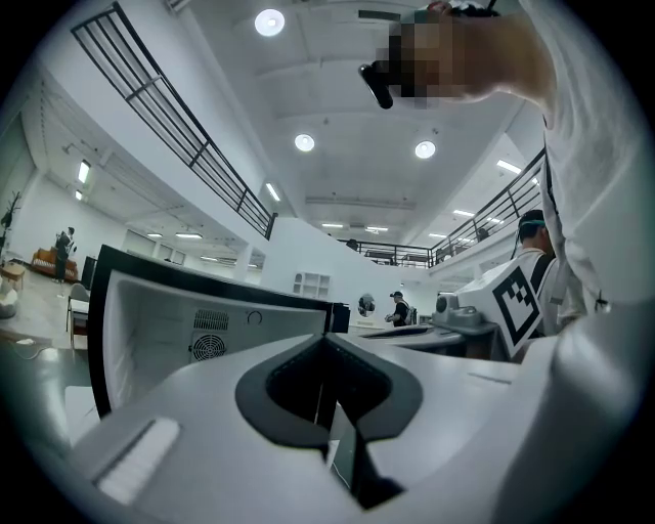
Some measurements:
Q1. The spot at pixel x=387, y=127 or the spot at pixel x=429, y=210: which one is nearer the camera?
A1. the spot at pixel x=387, y=127

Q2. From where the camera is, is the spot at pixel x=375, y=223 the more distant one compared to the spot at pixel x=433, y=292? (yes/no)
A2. yes

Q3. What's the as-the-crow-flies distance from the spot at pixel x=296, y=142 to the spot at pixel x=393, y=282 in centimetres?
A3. around 458 cm

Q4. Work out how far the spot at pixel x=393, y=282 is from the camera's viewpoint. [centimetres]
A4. around 397 cm

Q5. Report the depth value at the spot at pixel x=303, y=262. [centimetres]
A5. around 433 cm

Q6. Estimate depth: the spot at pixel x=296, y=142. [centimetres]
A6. around 349 cm

